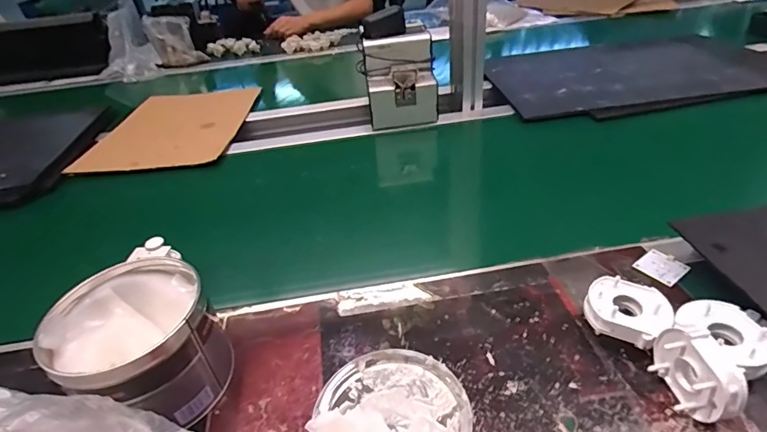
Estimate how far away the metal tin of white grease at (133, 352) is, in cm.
41.1
